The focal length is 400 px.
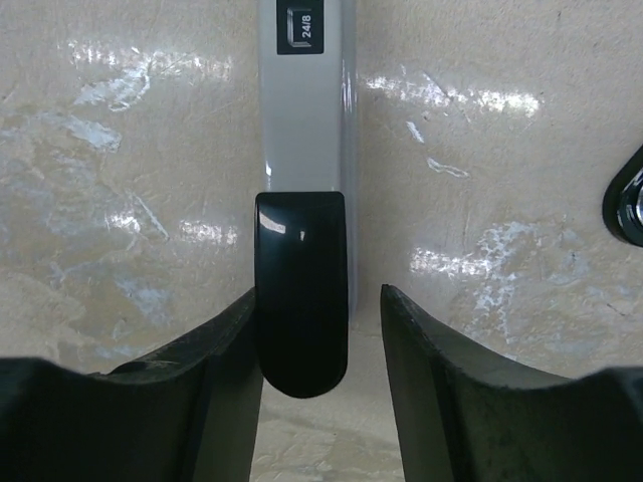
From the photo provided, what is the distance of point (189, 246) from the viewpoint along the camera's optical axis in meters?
0.171

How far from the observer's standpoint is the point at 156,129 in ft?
0.513

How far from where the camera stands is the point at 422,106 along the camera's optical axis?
0.150 metres

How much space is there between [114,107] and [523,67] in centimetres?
15.8

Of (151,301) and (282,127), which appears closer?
(282,127)

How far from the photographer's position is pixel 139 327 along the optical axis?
0.184m

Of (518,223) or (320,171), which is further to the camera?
(518,223)

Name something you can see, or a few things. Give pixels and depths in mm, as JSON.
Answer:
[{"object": "stapler", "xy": [306, 132], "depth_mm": 111}, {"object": "glossy black end cap", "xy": [302, 312], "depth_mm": 115}]

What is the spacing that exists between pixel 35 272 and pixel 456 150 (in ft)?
0.628

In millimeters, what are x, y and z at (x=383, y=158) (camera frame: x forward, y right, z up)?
(156, 21, 35)

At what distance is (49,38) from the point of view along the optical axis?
148 mm

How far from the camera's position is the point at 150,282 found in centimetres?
17.7

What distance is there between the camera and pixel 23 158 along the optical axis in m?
0.162

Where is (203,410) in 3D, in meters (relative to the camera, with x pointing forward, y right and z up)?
(0.070, -0.023, -0.029)

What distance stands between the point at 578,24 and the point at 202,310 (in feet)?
0.613

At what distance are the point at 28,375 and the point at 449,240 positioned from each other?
0.499 feet

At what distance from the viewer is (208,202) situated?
0.165 m

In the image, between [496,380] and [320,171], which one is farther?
[320,171]
